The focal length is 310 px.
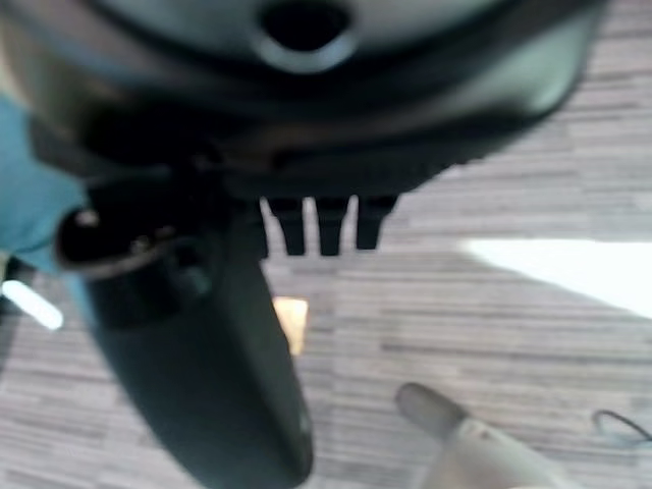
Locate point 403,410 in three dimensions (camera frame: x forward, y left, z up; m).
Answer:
(0.550, -0.141, -0.277)

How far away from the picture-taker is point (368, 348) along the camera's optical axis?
23.31 inches

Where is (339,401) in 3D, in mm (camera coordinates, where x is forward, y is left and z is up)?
(581, -28, -277)

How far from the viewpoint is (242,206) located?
0.07 meters

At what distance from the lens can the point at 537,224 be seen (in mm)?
588

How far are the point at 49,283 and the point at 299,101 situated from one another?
3.539 feet

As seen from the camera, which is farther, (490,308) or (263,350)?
(490,308)

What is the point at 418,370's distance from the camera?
56.5cm

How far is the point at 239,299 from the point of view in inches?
2.72

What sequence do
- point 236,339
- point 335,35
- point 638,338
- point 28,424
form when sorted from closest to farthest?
point 335,35
point 236,339
point 638,338
point 28,424

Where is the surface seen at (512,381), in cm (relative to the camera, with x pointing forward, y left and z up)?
(53.7, -32.8, -22.1)

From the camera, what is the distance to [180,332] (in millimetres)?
61

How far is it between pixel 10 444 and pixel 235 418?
1.11 meters

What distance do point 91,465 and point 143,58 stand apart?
37.10 inches

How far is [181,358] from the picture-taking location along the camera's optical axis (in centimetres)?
6.3

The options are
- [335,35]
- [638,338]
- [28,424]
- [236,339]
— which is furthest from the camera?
[28,424]

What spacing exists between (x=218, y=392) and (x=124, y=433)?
0.81m

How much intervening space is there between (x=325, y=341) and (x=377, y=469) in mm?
233

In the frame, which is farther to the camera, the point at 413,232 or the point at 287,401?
the point at 413,232

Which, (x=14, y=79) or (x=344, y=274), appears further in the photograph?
(x=344, y=274)

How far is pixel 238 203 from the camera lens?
0.07m

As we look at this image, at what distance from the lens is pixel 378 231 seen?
0.13 metres

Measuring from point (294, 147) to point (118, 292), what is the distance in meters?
0.04
